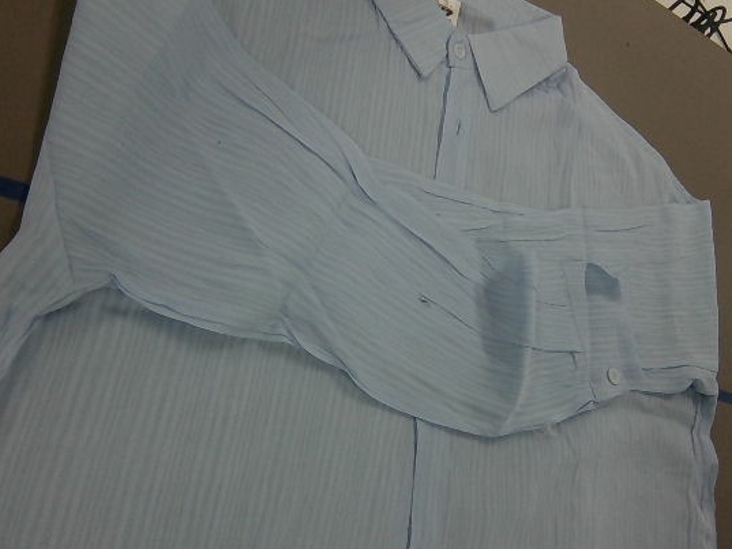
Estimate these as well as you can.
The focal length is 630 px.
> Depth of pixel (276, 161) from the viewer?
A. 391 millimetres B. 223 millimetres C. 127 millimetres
A.
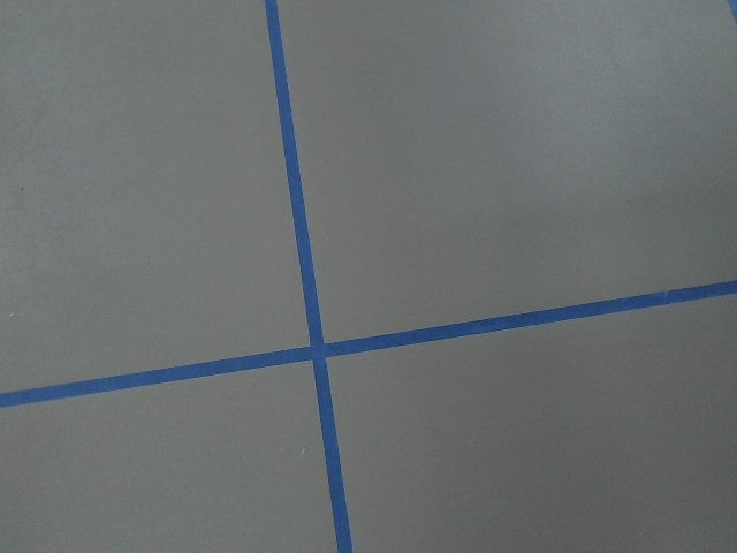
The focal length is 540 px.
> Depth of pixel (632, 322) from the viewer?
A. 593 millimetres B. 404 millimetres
B.
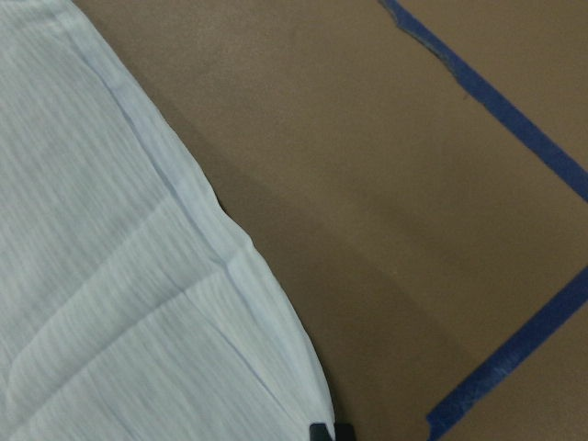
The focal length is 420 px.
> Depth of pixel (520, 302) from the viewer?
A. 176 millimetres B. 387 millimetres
A.
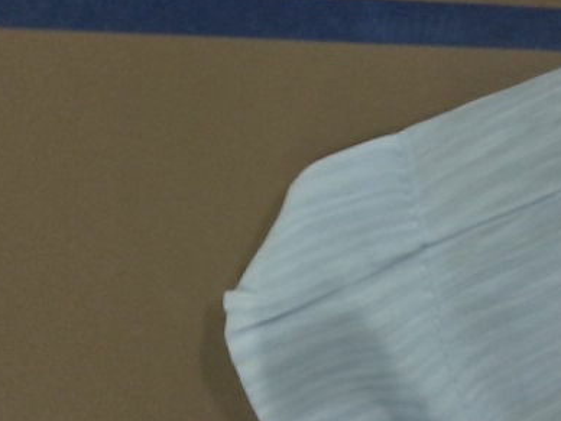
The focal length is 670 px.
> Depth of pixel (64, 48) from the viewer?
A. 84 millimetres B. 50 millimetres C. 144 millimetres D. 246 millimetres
C.
